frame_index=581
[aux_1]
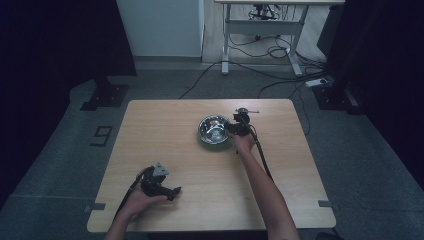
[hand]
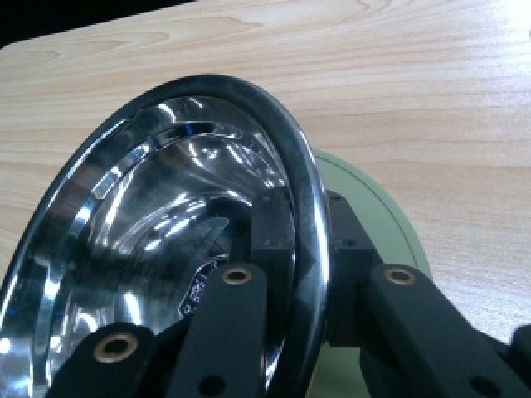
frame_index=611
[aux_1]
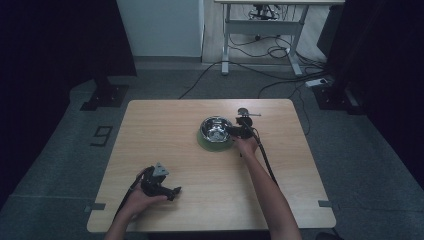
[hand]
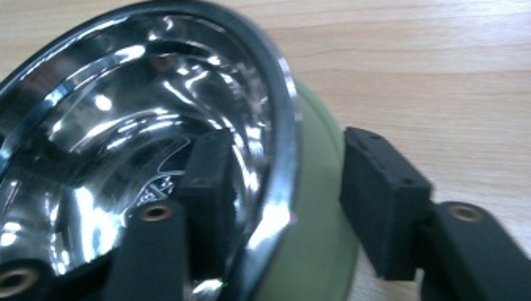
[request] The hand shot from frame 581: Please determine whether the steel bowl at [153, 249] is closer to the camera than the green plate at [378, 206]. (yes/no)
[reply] no
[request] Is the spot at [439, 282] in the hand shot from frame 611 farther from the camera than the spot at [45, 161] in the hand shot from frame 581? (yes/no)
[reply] no
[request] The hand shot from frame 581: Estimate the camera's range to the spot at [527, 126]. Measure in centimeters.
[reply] 13.7 cm
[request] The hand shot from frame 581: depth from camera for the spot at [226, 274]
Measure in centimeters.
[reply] 7.3 cm
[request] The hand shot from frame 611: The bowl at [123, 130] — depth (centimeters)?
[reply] 15.9 cm
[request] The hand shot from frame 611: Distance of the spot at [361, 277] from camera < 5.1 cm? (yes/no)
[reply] no
